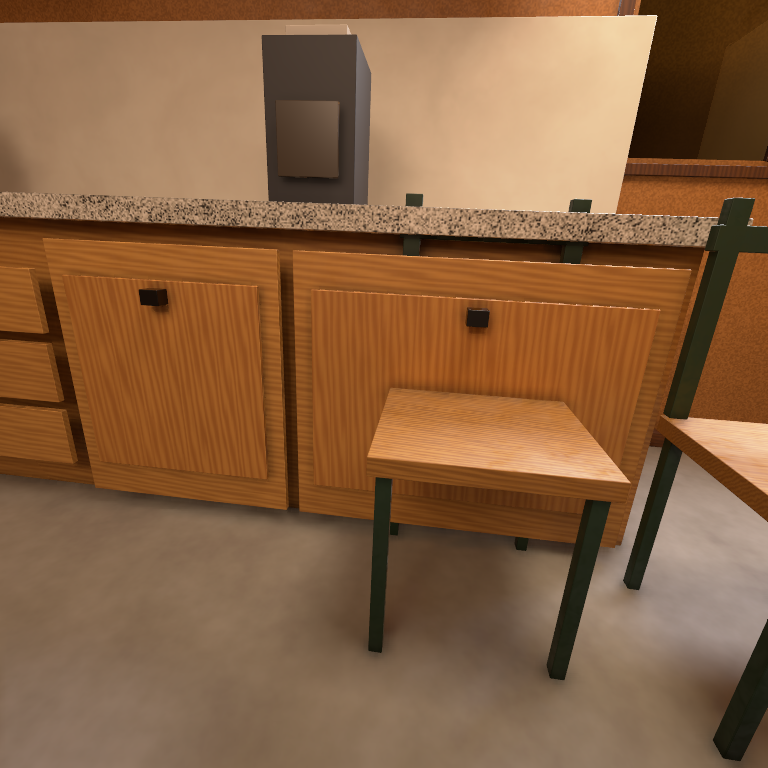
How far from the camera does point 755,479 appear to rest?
69.5 centimetres

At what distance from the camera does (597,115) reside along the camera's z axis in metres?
1.464

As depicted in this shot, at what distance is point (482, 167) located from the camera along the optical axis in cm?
156.0

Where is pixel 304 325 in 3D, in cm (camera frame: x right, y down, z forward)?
(-20.6, -15.2, 105.5)

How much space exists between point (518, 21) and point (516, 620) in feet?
6.160

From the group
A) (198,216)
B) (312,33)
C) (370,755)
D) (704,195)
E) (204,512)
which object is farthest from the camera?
(704,195)

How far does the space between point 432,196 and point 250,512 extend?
53.14 inches

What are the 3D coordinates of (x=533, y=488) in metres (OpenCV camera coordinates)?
(0.254, 0.178, 0.691)

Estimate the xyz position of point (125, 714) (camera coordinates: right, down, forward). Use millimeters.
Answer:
(-472, 603, 742)

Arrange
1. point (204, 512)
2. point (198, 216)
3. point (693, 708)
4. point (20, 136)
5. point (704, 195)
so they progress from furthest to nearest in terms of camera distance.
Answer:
point (20, 136) → point (704, 195) → point (204, 512) → point (198, 216) → point (693, 708)

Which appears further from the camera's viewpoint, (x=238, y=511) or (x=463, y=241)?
(x=238, y=511)

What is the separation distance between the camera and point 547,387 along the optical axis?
101.3 cm

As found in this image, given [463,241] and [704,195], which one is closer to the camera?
[463,241]

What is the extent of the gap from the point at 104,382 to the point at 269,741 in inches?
38.70

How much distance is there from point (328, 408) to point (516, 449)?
0.529 m

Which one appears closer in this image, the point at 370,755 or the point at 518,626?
the point at 370,755

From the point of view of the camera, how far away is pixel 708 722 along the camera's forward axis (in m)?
0.772

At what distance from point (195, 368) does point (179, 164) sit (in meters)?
1.097

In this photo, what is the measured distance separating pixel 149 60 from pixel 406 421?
1.803m

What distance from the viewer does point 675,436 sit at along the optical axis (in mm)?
900

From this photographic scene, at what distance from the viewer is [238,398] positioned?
3.704 ft

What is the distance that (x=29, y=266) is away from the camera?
1.184 meters

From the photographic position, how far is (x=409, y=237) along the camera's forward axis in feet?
3.230
